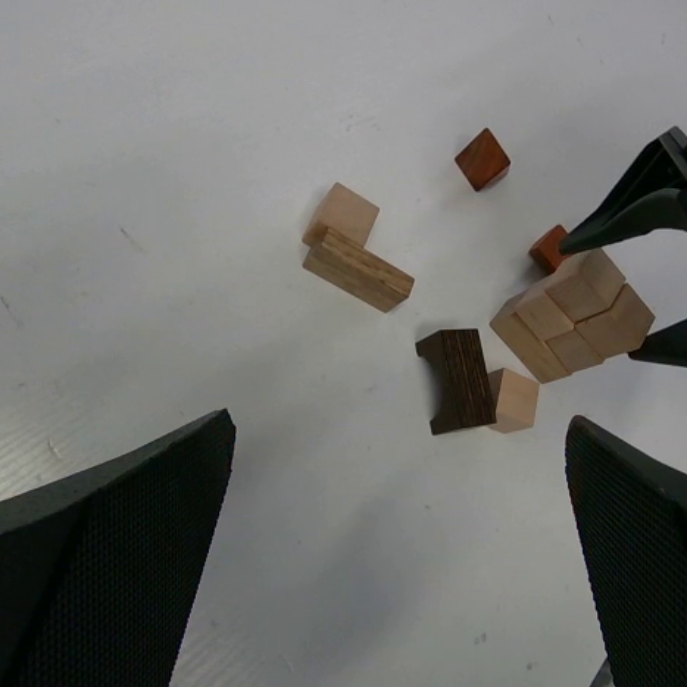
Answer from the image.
Counting pixel rows from the top of the image, which of the brown cube at (484, 162) or the dark brown cuboid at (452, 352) has the lower row index?
Answer:
the brown cube
Hooking the brown cube at (484, 162) and towing it leftward across the picture would take it which way, away from the centre or toward the centre?
Answer:
toward the centre
If the plain tan cube at (514, 390) slid straight away from the gripper, which way would it move across this image, left or right?
Answer:
right
